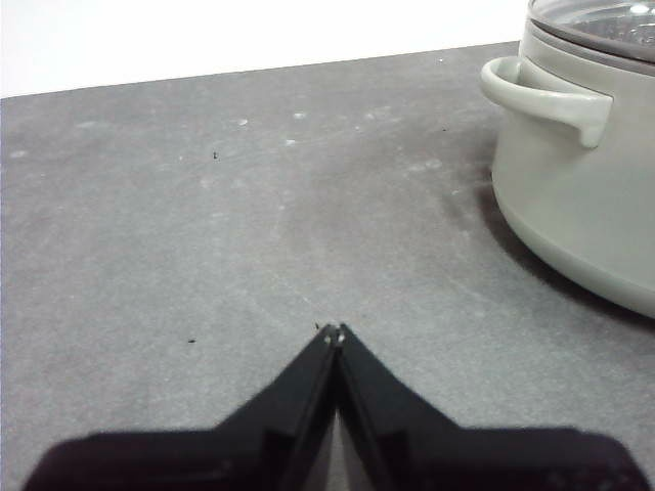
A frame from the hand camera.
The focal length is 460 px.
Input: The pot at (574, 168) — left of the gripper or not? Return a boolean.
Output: False
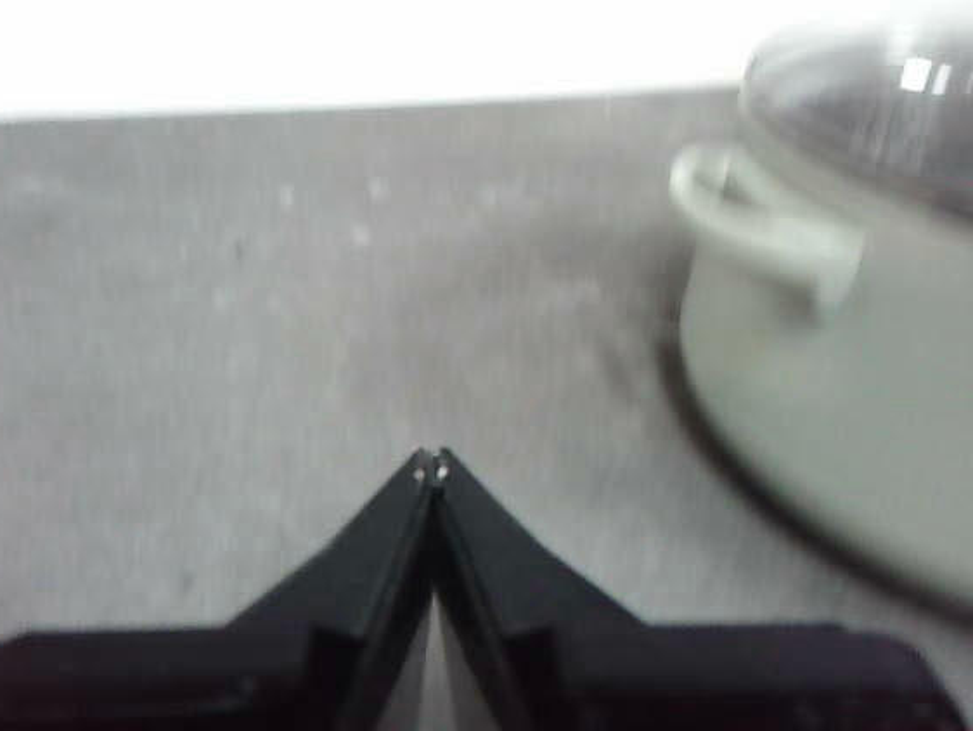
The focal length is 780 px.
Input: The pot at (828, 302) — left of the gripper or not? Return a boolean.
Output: False
